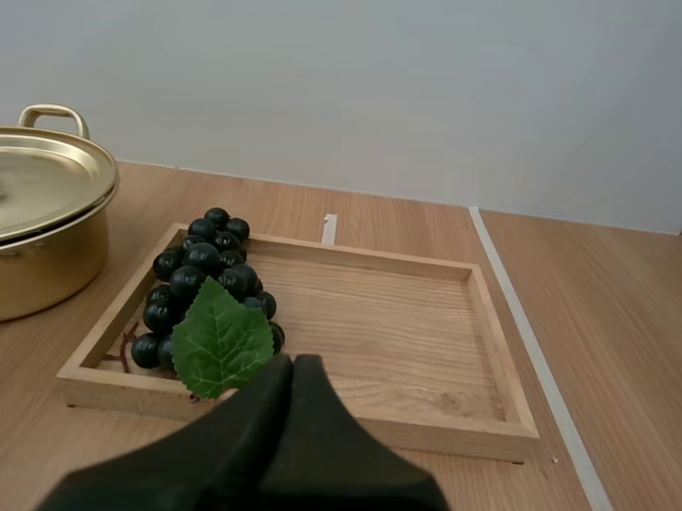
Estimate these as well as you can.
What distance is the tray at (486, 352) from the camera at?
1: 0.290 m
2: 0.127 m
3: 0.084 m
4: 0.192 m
1: 0.290 m
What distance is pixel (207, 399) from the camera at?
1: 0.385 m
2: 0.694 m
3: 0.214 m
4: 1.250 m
3: 0.214 m
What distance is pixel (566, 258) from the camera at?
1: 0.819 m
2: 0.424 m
2: 0.424 m
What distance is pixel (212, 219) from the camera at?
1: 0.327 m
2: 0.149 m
1: 0.327 m
